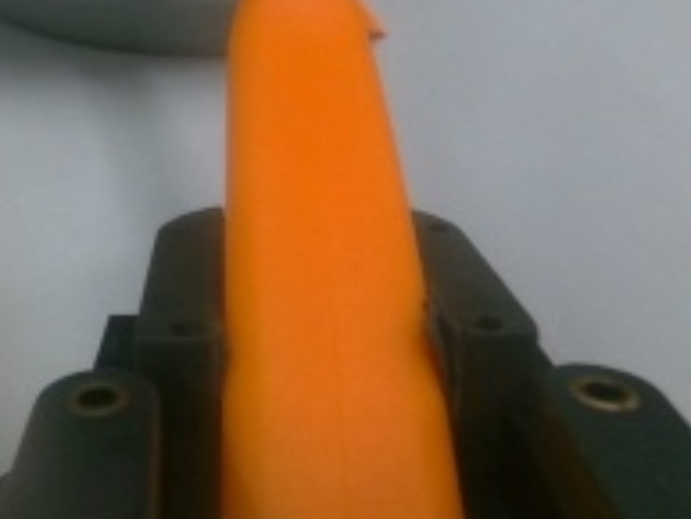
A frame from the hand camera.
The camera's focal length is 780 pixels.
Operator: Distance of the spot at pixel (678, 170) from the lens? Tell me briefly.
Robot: Looking through the camera, the spot at pixel (678, 170) is about 223 mm away.
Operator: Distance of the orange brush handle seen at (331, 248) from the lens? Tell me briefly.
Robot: Looking through the camera, the orange brush handle seen at (331, 248) is about 90 mm away.
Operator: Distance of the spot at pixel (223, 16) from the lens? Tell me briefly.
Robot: Looking through the camera, the spot at pixel (223, 16) is about 219 mm away.
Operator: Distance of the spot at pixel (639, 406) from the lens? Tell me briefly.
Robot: Looking through the camera, the spot at pixel (639, 406) is about 74 mm away.
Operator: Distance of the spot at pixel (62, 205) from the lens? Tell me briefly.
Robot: Looking through the camera, the spot at pixel (62, 205) is about 191 mm away.
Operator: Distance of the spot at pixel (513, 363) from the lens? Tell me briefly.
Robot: Looking through the camera, the spot at pixel (513, 363) is about 81 mm away.
